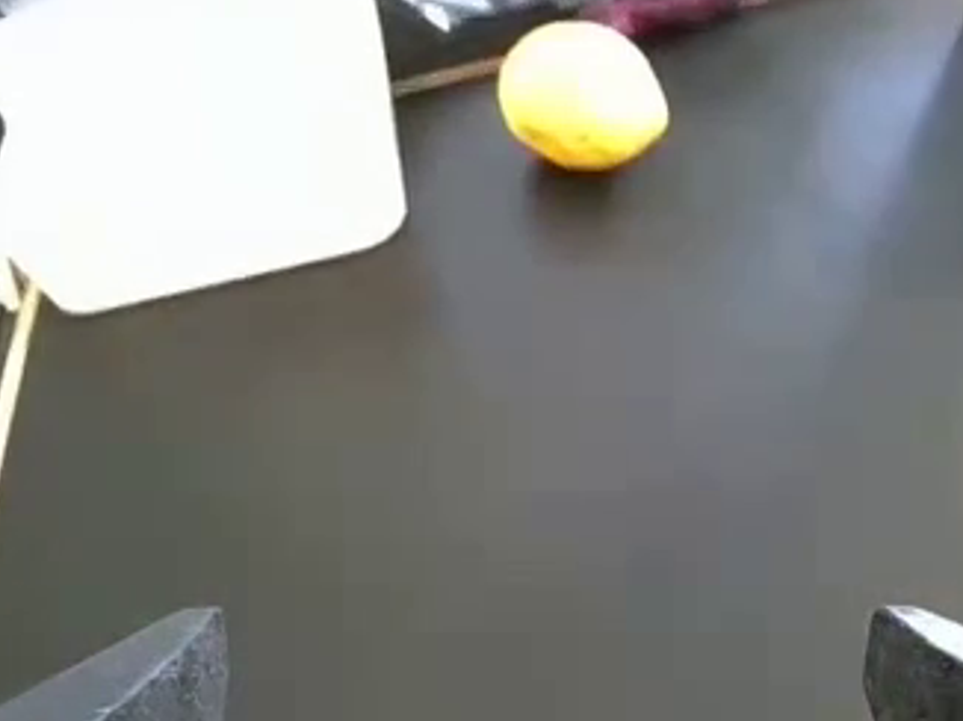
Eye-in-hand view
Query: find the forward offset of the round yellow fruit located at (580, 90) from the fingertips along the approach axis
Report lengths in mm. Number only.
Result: 370
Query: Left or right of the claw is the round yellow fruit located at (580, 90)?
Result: right
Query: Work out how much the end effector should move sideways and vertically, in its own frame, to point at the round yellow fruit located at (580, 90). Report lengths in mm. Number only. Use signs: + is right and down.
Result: [31, -77]
